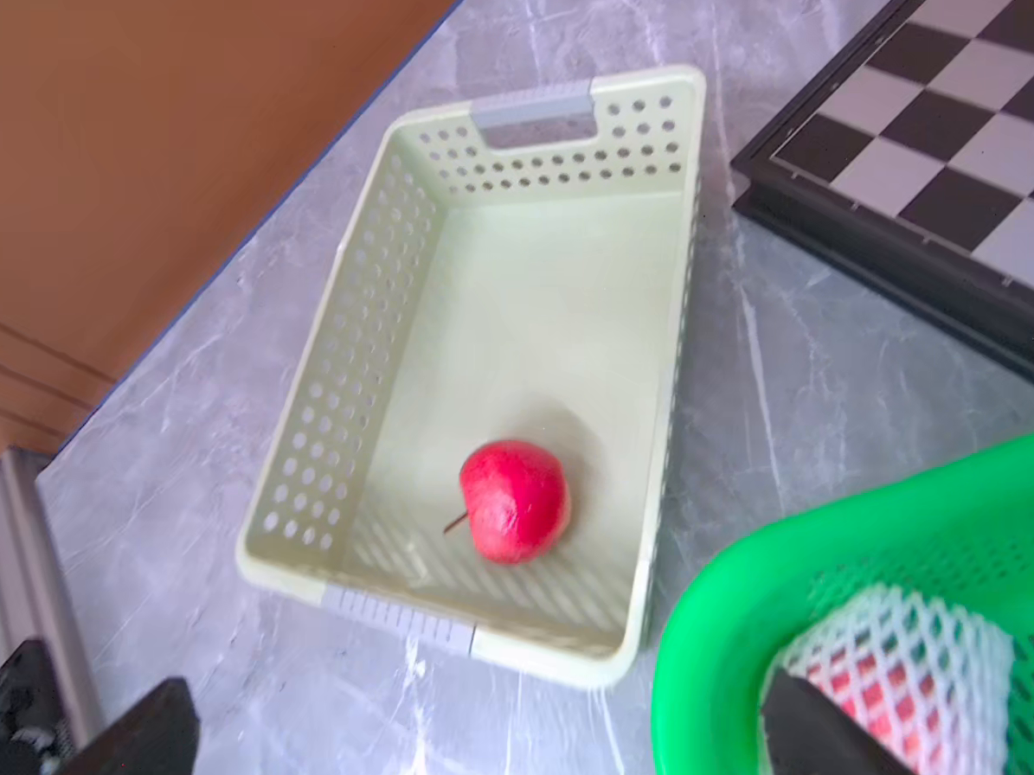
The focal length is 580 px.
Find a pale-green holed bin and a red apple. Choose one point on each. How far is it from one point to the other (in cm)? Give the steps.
Pale-green holed bin: pixel (504, 302), depth ≈ 40.2 cm
Red apple: pixel (515, 489), depth ≈ 28.2 cm
Offset across the image ≈ 9.9 cm
Depth offset = 40.2 - 28.2 = 12.0 cm
Straight-line distance = sqrt(offset across the image^2 + depth offset^2) = sqrt(9.9^2 + 12.0^2) = 15.6 cm
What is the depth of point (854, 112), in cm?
31.7
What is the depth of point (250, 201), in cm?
61.4
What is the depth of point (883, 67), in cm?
32.1
